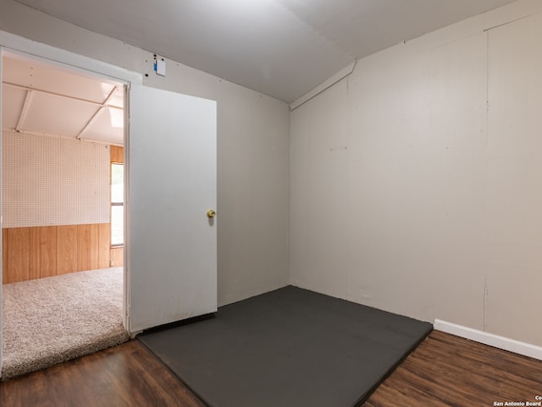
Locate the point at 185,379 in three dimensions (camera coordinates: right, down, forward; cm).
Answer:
(-53, 108, 171)

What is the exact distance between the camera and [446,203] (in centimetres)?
245

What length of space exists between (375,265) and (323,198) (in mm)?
955

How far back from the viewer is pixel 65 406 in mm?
1511

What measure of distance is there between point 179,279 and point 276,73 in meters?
2.35

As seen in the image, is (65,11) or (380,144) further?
(380,144)

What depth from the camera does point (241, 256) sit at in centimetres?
319

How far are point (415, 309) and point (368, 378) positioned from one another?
3.88ft

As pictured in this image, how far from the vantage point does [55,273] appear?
13.8 ft

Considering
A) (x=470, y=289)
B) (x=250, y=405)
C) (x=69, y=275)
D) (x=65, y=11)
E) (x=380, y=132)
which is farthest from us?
(x=69, y=275)

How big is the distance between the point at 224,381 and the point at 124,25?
2.63m

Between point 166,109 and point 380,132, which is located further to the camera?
point 380,132

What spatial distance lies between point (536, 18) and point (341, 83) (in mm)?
1605

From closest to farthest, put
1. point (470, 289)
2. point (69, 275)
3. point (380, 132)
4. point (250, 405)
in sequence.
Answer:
point (250, 405) → point (470, 289) → point (380, 132) → point (69, 275)

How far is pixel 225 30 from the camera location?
2.38 m

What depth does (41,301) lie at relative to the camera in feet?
9.91

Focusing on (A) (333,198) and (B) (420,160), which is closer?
(B) (420,160)

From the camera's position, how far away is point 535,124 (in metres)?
2.04

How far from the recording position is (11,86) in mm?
2675

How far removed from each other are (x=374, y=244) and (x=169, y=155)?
2181 mm

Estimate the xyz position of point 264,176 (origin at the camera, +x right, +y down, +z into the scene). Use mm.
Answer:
(-83, -328, 3439)

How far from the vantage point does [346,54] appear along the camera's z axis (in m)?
2.92

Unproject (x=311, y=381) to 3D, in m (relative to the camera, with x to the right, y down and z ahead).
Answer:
(0.25, 1.09, 1.71)
